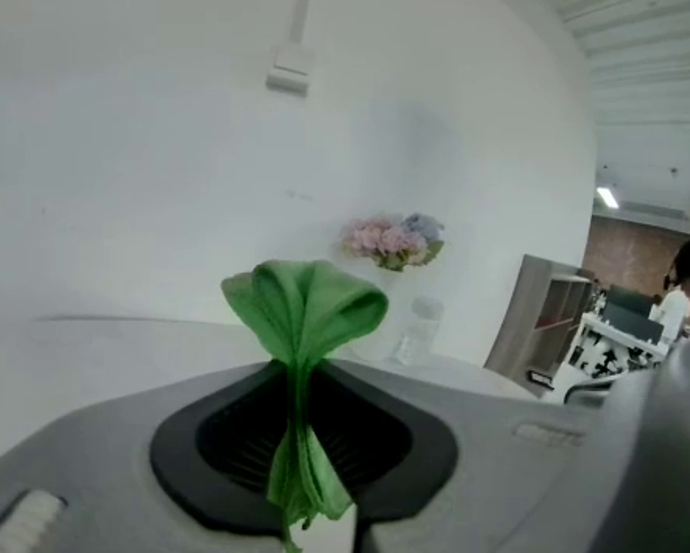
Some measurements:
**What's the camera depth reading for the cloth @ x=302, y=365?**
It's about 4.1 in away.

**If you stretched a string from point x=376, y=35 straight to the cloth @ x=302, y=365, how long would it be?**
About 27.7 in apart.

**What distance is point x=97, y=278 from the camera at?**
Its depth is about 13.5 in.

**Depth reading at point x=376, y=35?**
Point x=376, y=35 sits about 16.1 in away.

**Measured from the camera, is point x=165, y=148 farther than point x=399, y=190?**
no

